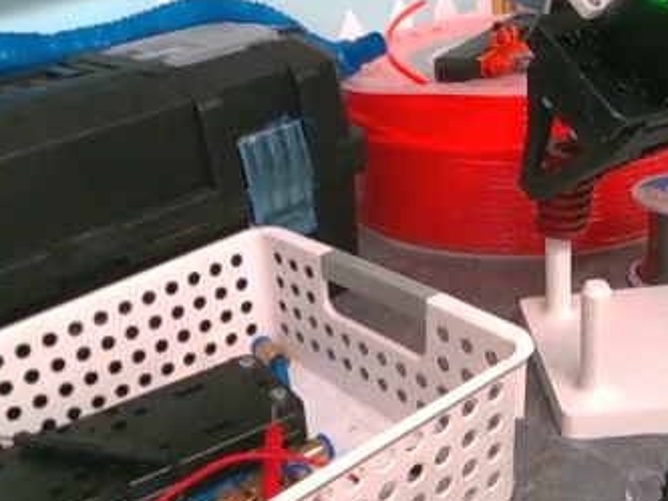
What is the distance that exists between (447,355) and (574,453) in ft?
0.282

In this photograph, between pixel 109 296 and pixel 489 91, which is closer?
pixel 109 296

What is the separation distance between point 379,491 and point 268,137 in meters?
0.246

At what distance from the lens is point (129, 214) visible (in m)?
0.444

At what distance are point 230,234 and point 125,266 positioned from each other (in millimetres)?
70

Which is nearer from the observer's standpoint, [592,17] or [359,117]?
[592,17]

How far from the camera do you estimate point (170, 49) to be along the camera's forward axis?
1.727ft

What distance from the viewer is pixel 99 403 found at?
455 millimetres

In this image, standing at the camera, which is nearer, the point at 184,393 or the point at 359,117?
the point at 184,393

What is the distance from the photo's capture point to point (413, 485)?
31.2 centimetres

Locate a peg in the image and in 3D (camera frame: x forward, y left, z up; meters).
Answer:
(558, 276), at (0.482, -0.135, -0.016)

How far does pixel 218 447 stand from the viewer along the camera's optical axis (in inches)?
15.17

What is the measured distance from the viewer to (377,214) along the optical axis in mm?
631

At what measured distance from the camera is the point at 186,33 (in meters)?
0.576

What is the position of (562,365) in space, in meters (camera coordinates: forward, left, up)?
(0.440, -0.126, -0.063)

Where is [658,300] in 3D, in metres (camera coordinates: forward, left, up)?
(0.491, -0.198, -0.031)

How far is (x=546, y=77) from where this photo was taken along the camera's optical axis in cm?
37.2

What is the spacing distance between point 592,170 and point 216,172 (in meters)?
0.212
